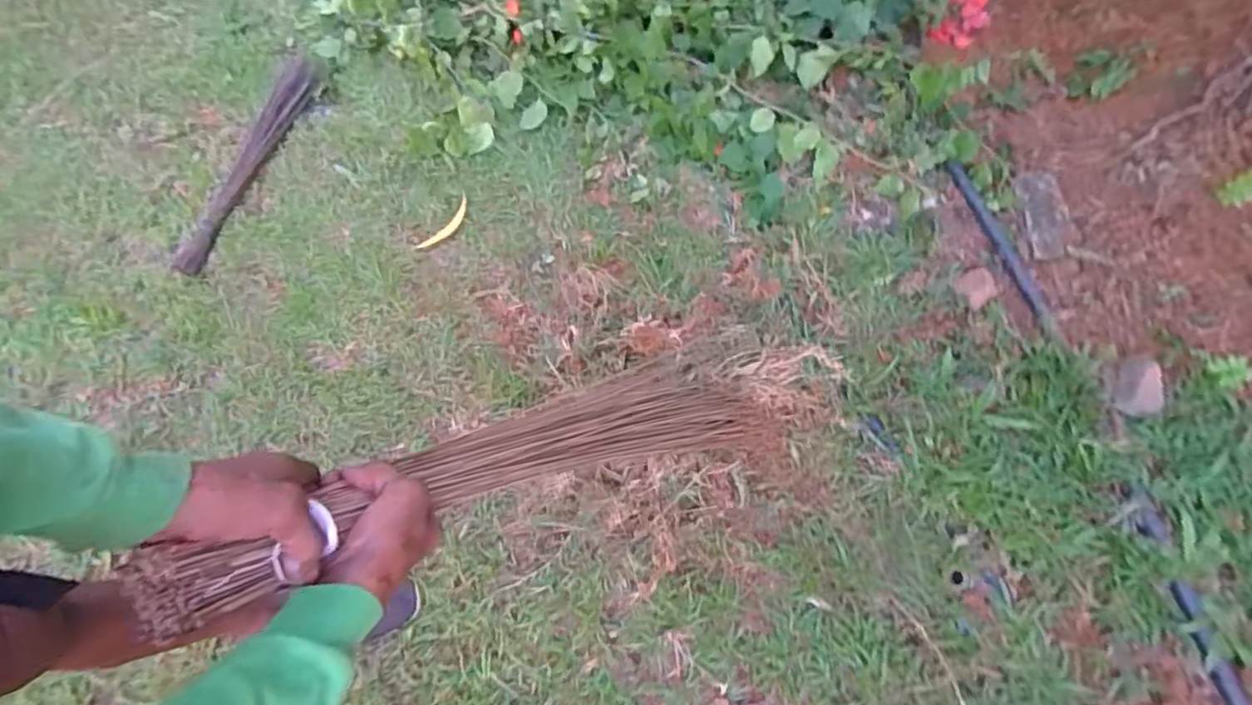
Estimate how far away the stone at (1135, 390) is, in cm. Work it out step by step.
Opposite edges: (1138, 356), (1138, 417)
Real span ≈ 8.5 cm
Apparent span = 417 - 356 = 61 px
Focal length ≈ 660 px
Distance from the camera = focal length * real span / apparent span = 660 * 8.5 / 61 = 92.0 cm
